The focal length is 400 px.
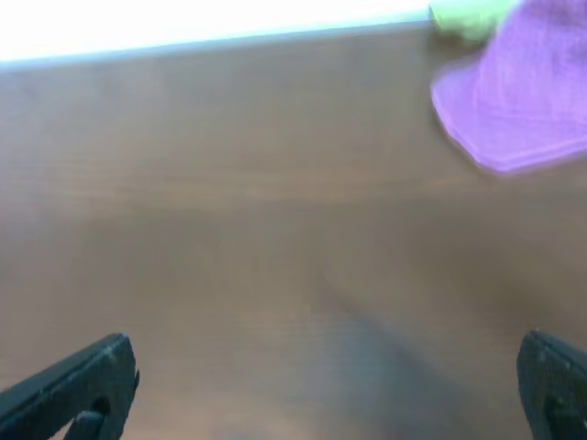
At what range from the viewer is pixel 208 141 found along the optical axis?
16.37 inches

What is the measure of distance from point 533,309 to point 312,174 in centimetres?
20.4

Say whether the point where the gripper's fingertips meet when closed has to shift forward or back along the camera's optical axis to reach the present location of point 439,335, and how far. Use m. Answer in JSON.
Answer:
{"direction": "forward", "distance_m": 0.143}

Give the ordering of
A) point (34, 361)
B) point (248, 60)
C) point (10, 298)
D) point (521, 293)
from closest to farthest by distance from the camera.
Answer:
1. point (521, 293)
2. point (34, 361)
3. point (10, 298)
4. point (248, 60)

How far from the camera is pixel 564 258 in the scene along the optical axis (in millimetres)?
258

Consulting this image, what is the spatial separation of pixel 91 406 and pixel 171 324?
199 millimetres

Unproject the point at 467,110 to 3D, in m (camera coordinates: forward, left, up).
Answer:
(0.370, -0.168, 0.106)

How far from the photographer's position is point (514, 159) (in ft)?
1.079

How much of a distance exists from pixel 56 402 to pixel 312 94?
422 millimetres

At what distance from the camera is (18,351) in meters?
0.279

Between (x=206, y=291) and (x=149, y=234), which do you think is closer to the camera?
(x=206, y=291)

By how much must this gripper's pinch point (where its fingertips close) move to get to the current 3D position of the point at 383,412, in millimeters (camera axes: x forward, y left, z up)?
(119, -43, -71)

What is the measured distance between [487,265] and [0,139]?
53.2 centimetres

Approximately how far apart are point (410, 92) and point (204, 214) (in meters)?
0.256

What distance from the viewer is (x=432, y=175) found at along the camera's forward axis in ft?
1.091

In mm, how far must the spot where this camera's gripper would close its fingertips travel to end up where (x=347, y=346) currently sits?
157

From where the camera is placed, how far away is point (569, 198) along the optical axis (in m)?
0.291

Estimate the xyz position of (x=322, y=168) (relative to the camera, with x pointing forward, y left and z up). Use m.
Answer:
(0.361, -0.027, 0.047)

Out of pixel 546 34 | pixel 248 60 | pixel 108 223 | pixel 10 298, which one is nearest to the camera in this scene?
pixel 10 298

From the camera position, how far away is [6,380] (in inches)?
10.46

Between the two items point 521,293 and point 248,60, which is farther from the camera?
point 248,60

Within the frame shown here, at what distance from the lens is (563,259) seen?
25.8 centimetres

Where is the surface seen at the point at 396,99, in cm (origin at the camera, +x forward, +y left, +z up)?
(41.8, -11.1, 12.9)

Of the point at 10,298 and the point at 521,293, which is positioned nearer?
the point at 521,293

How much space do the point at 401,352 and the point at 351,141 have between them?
214 mm

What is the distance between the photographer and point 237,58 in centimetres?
54.1

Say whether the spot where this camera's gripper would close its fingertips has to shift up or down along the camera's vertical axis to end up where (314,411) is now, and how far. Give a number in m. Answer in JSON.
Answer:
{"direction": "down", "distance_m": 0.072}
